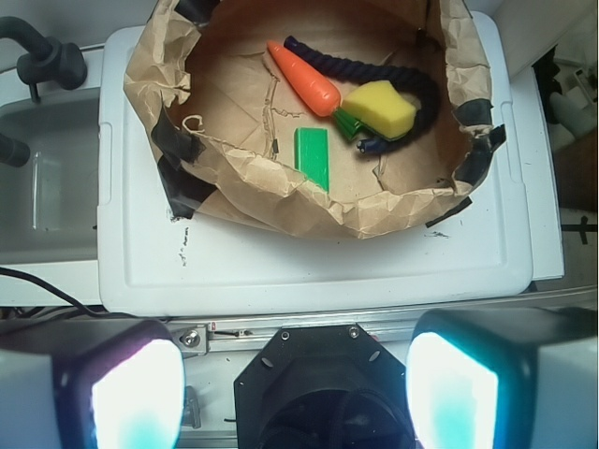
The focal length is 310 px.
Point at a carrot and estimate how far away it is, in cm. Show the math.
Pixel: (305, 78)
Edges: (291, 87), (312, 66)
Size in the image = sqrt((312 - 291)**2 + (87 - 66)**2) = 30 px
Real size ~ 2.6 cm
Distance from the camera = focal length * real size / size in the image = 310 * 2.6 / 30 = 26.9 cm
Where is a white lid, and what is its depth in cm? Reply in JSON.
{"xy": [309, 263], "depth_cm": 29.0}
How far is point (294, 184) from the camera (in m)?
0.183
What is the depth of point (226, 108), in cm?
29.6
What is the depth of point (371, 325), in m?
0.286
